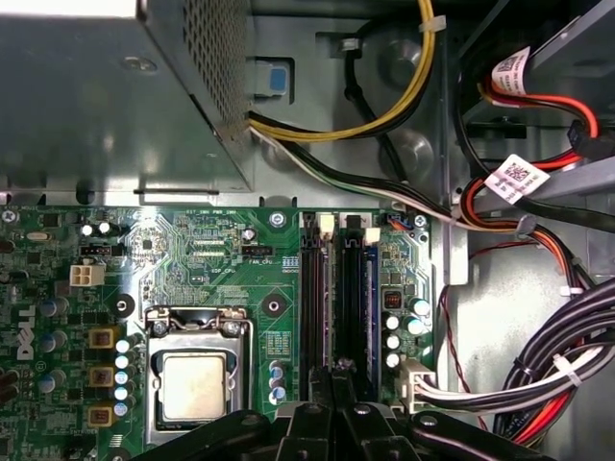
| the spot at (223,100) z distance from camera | 4.5 inches |
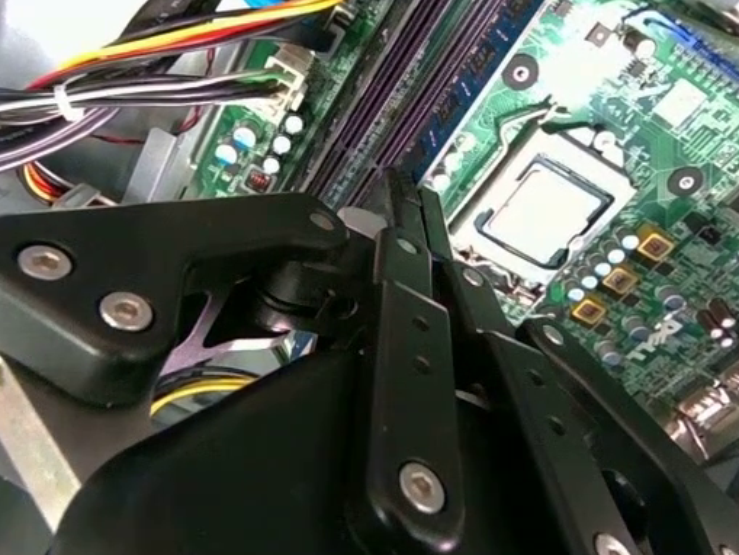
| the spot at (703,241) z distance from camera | 8.8 inches |
